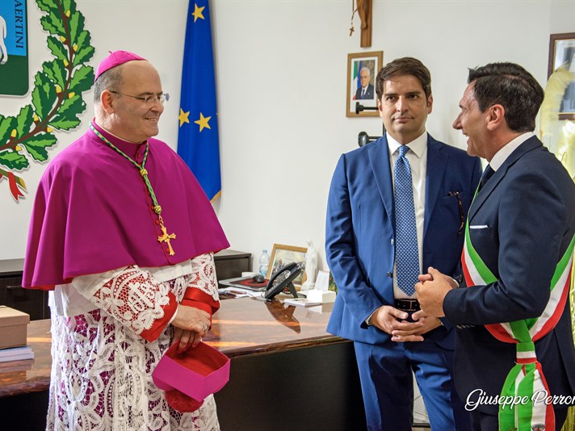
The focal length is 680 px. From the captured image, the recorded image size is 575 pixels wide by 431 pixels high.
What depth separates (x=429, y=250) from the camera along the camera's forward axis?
7.70 ft

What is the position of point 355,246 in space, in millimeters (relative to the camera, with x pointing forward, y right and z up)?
(2497, 251, -115)

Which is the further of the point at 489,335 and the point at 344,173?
the point at 344,173

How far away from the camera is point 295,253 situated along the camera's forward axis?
4582 millimetres

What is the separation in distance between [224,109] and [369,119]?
1.37 m

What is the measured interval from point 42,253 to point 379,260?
1.12m

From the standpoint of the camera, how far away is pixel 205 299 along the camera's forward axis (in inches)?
81.8

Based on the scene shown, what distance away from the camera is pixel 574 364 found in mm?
1783

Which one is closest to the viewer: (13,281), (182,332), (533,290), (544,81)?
(533,290)

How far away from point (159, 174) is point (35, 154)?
2.72 m

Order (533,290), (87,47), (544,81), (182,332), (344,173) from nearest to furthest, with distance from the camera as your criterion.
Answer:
(533,290) → (182,332) → (344,173) → (544,81) → (87,47)

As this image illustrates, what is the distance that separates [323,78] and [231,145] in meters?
0.99

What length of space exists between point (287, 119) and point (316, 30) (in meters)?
0.63

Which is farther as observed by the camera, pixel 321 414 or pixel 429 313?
pixel 321 414

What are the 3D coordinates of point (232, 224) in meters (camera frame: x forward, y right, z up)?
(5.14, -0.42, -0.07)

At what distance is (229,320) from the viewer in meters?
2.98

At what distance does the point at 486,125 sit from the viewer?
1.85 meters

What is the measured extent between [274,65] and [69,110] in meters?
1.43

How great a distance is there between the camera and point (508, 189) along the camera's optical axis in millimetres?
1698

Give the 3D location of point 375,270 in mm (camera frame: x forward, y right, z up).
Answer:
(2384, 311, -195)

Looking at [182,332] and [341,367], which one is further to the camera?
[341,367]

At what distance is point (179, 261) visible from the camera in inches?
80.5

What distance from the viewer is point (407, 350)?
2.31 metres
